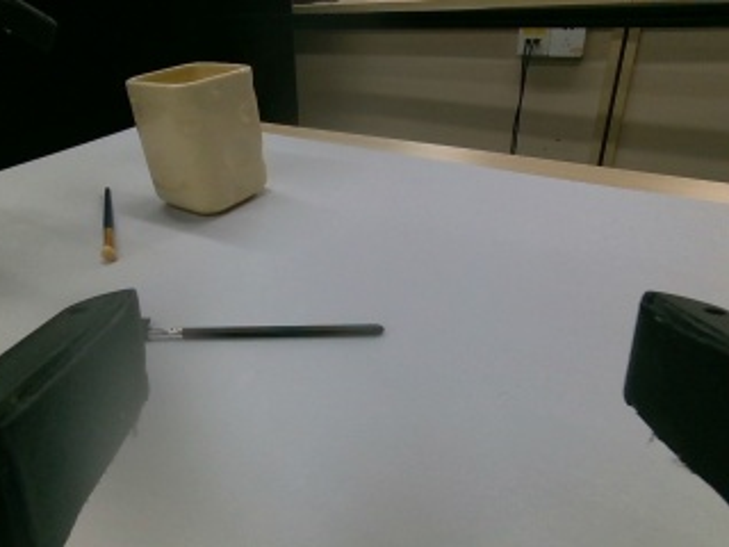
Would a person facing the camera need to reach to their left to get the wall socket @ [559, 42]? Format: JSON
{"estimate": "yes"}
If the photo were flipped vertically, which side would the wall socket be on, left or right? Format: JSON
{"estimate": "right"}
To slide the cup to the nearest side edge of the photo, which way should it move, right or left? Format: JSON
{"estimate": "left"}
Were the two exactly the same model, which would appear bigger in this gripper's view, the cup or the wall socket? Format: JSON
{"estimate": "the cup"}
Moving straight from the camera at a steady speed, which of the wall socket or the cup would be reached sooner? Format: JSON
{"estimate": "the cup"}
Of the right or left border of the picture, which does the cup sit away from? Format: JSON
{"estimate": "right"}
